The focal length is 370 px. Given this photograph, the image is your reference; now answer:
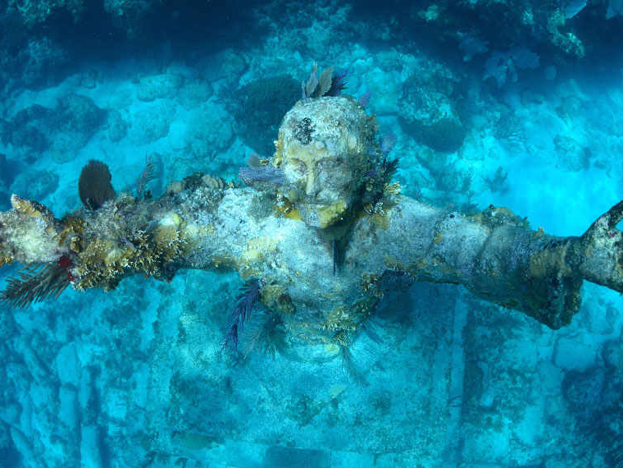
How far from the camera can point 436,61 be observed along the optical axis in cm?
1127

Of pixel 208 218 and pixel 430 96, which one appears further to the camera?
pixel 430 96

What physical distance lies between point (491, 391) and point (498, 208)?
618cm

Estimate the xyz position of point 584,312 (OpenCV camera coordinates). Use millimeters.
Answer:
(7301, 2097, 9743)

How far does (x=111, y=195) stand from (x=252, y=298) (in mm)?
1778

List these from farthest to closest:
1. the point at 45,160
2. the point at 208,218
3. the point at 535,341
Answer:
the point at 45,160, the point at 535,341, the point at 208,218

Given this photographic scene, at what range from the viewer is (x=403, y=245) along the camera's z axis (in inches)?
152

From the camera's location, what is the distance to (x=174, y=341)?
23.3 ft

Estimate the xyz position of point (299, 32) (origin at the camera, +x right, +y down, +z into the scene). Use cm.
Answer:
(-37, -652, 1214)

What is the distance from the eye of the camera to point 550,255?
280 cm

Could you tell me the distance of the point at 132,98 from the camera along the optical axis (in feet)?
40.7

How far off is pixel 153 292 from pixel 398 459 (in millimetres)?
7050

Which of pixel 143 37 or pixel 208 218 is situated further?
pixel 143 37

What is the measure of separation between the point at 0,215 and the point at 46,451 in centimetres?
1196

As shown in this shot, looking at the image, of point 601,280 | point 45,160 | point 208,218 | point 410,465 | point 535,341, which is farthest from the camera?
point 45,160

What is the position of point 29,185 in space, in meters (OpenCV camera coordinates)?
(-8.91, -1.52, 12.21)

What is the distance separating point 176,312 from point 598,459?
10.1m

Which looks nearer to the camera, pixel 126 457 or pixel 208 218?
pixel 208 218

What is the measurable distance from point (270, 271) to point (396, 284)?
147 cm

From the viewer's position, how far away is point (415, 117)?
10.3m

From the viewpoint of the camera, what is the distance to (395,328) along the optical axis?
20.9 ft

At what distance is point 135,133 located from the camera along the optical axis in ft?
38.2

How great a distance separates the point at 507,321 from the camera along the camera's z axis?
827cm
